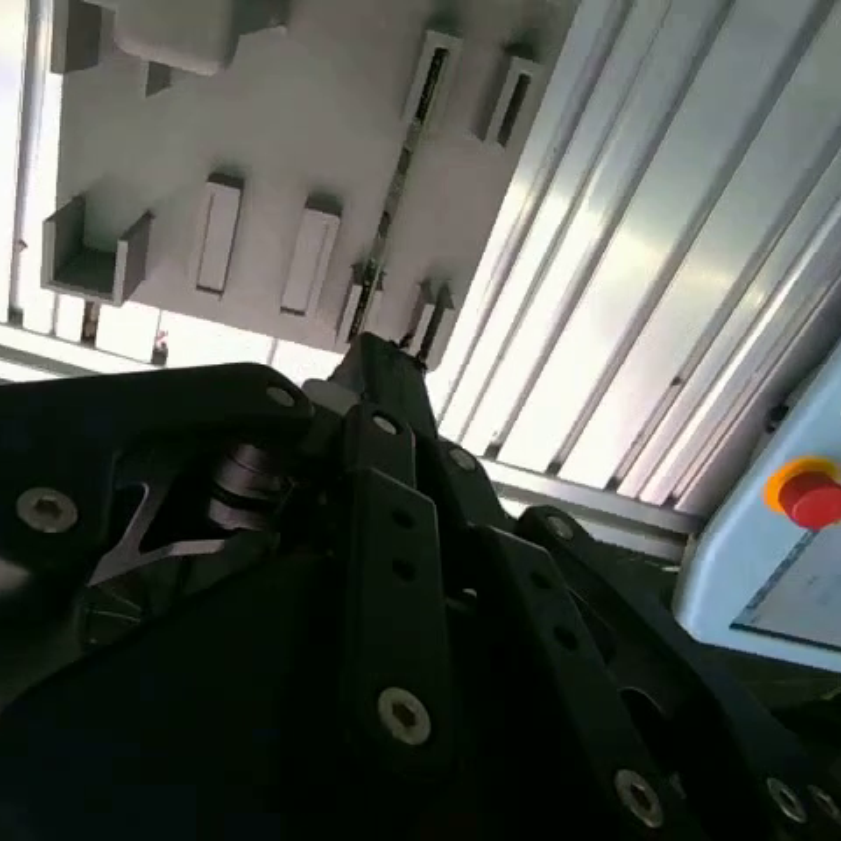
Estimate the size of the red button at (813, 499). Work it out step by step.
True size ≈ 3.1 cm
Opposite edges: (792, 478), (837, 522)
Size in the image = √((837 − 792)² + (522 − 478)²) = 63 px
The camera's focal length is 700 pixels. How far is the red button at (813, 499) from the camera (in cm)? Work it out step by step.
Depth = focal length × true size / size in the image = 700 × 3.1 / 63 = 34.4 cm
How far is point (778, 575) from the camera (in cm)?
40.3
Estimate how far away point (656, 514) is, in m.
0.43
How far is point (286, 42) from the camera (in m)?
0.29
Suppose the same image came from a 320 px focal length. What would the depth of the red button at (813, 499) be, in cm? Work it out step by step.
Depth = focal length × true size / size in the image = 320 × 3.1 / 63 = 15.7 cm
